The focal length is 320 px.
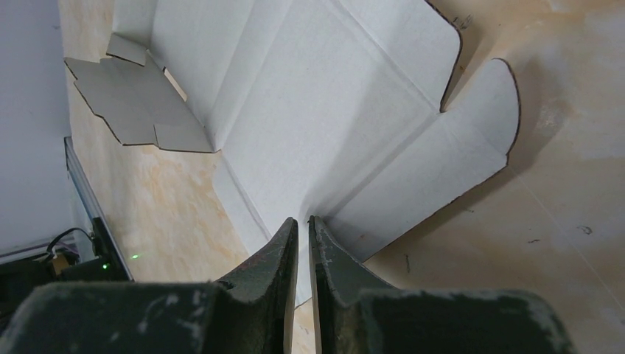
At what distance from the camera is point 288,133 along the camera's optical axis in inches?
6.10

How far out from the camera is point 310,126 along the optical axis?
143 mm

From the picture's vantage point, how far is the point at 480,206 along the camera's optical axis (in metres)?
0.10

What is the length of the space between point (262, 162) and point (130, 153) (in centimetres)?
24.0

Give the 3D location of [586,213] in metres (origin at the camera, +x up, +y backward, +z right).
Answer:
(-0.009, -0.081, 0.070)

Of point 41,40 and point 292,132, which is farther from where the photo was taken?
point 41,40

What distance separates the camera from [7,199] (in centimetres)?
62.8

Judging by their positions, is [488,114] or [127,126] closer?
[488,114]

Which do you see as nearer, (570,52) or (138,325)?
(138,325)

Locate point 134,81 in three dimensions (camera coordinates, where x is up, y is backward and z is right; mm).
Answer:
(66, -214, -121)

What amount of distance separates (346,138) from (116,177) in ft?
1.24

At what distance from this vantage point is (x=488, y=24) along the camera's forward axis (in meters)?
0.09

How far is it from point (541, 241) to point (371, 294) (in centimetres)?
7.9

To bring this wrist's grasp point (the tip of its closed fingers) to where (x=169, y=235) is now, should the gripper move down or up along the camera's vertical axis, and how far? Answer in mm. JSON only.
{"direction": "down", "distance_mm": 34}

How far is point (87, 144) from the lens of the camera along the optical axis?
1.619 feet

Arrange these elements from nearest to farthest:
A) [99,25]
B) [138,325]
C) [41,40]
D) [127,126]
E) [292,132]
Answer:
1. [138,325]
2. [292,132]
3. [127,126]
4. [99,25]
5. [41,40]

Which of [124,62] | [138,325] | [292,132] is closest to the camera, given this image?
[138,325]

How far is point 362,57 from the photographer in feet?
0.38

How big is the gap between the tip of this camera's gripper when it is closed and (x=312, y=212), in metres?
0.007

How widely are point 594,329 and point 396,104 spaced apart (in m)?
0.09

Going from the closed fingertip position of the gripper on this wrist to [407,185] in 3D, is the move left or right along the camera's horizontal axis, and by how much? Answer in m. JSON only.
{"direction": "right", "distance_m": 0.038}

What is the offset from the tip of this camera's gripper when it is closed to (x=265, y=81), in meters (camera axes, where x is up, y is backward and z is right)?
(0.069, -0.010, -0.019)

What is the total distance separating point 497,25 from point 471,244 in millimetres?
66

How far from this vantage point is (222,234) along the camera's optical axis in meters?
0.23

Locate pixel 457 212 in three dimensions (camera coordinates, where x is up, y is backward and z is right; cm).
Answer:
(-1.1, -10.5, 4.8)

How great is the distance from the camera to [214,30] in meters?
0.18

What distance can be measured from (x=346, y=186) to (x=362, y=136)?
2.3 cm
